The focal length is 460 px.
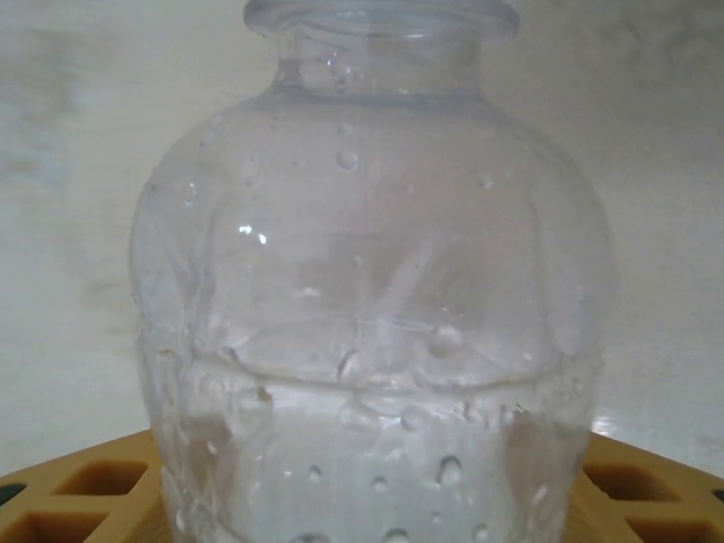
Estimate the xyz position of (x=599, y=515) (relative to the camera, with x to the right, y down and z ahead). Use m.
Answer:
(0.030, 0.031, 0.058)

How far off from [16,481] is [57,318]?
0.719 feet

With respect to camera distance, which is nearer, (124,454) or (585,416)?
(124,454)

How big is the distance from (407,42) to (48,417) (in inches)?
11.15

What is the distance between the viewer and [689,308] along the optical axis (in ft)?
0.554

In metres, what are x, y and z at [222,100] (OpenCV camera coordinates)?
(-0.061, -0.075, 0.200)

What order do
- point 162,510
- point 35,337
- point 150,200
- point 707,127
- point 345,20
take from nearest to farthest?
point 162,510
point 707,127
point 345,20
point 150,200
point 35,337

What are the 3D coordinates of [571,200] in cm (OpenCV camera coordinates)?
(7.9, -2.7, 17.0)

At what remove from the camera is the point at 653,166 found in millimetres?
163

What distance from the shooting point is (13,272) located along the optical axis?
0.252 meters

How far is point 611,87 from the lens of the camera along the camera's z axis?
0.161 meters

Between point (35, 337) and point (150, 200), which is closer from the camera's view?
point (150, 200)

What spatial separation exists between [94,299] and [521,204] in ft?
0.714

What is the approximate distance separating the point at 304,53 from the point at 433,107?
0.191ft

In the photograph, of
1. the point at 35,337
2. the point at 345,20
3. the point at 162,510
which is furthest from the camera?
the point at 35,337

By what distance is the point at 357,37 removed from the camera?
180 millimetres

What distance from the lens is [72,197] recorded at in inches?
9.11

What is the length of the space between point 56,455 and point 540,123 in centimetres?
31.8

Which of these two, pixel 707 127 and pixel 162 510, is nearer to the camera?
pixel 162 510

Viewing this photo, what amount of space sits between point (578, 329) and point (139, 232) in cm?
20.4

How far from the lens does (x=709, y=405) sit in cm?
17.4

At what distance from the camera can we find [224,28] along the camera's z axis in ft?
0.634

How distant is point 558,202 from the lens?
0.171 meters
